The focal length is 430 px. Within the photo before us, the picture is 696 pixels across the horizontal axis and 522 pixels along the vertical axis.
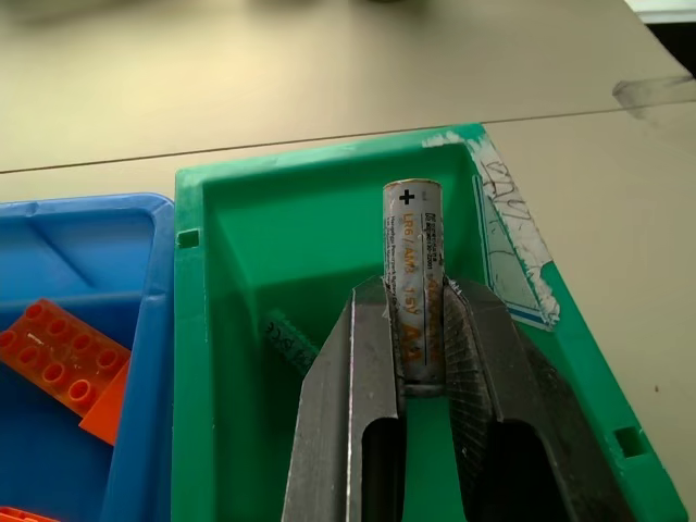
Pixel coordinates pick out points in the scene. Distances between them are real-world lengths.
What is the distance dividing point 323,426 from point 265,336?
0.441 ft

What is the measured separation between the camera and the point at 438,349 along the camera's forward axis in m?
0.087

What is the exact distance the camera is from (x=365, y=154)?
0.519ft

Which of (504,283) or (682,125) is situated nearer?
(504,283)

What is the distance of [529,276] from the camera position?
0.128m

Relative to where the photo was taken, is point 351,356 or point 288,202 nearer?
point 351,356

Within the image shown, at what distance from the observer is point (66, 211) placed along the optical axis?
16.3 cm

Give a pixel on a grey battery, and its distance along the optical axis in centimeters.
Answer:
[412, 228], 9.4 centimeters

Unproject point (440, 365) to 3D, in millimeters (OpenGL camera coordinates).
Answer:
(20, -21, -86)

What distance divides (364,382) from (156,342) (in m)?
0.107

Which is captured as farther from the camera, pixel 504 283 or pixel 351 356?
pixel 504 283

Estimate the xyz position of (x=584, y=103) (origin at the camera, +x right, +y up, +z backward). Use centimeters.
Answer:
(17.0, 11.0, -29.7)

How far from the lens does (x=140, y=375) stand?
0.138 m

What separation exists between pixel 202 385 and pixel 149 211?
0.089m

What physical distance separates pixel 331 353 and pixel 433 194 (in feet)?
0.150

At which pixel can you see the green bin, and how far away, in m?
(251, 251), 0.176 m

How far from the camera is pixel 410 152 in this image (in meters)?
0.160

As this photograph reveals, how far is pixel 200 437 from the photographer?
107mm

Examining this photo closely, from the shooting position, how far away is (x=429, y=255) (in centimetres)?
9.2
